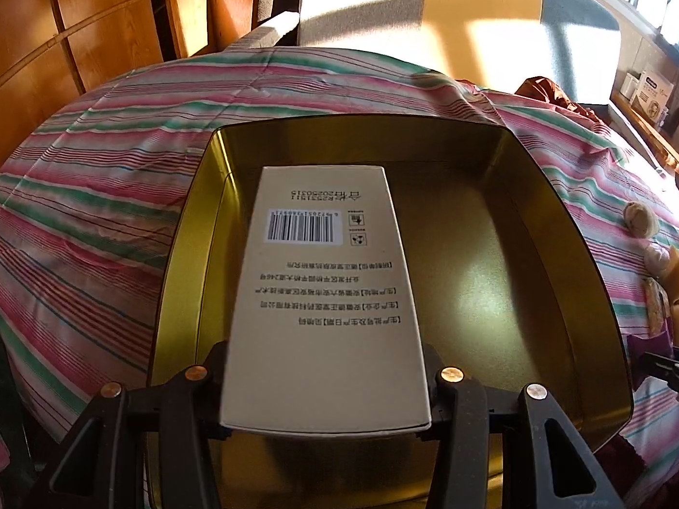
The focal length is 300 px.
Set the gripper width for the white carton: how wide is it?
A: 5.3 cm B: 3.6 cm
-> A
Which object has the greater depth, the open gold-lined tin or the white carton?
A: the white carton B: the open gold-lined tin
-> B
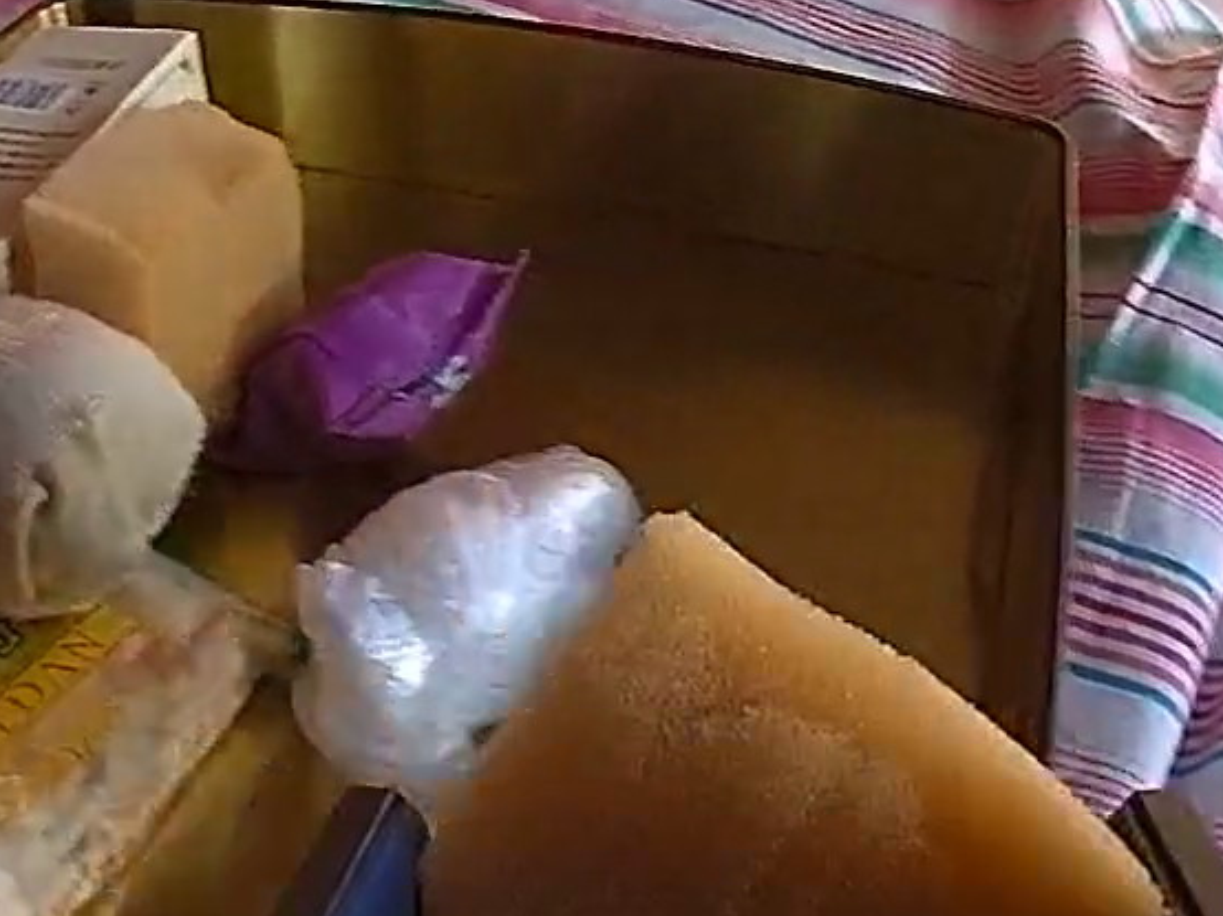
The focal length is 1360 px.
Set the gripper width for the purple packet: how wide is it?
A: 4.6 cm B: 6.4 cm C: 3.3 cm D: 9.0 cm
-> C
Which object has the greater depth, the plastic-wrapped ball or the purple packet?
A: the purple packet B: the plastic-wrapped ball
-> A
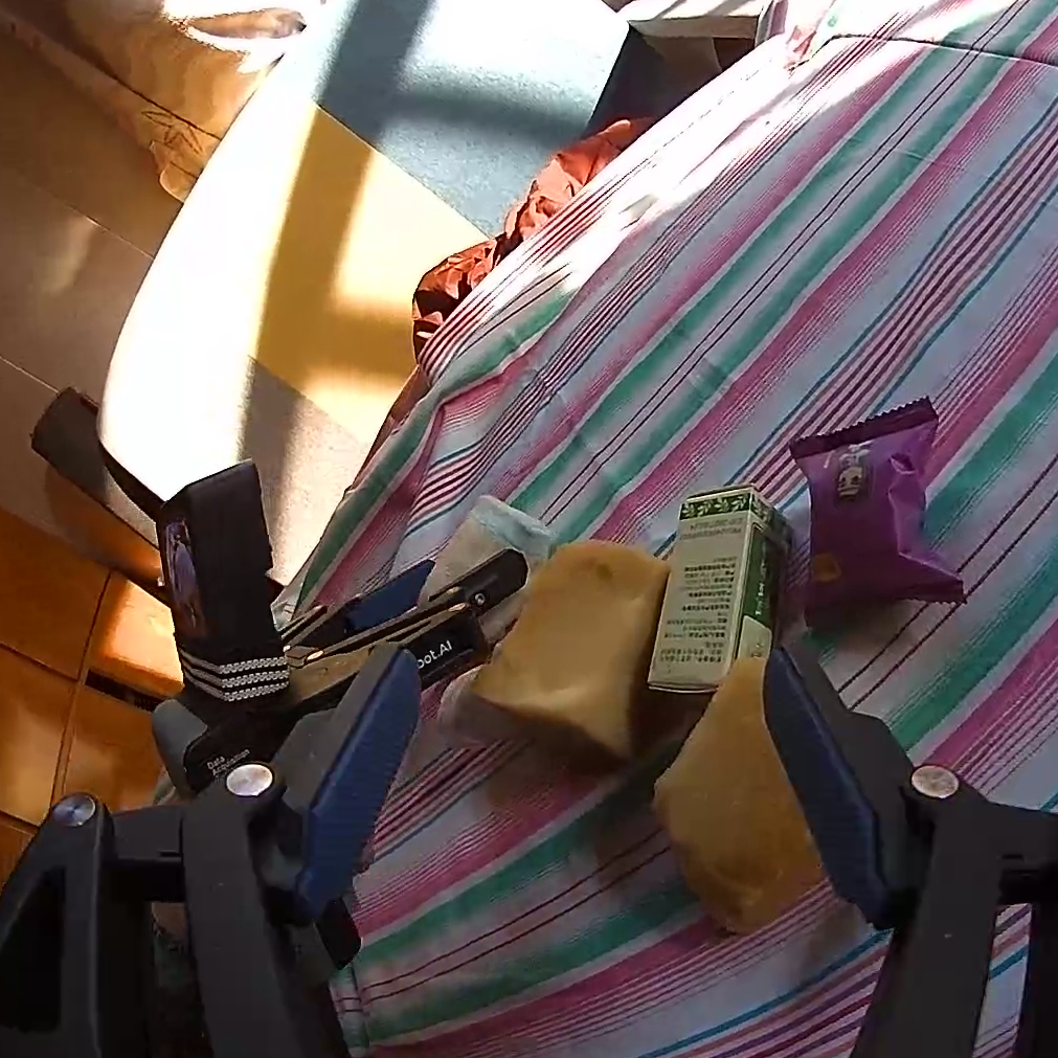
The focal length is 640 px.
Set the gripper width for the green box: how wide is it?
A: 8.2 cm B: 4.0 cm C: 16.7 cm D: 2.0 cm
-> B
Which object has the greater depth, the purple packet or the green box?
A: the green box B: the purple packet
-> A
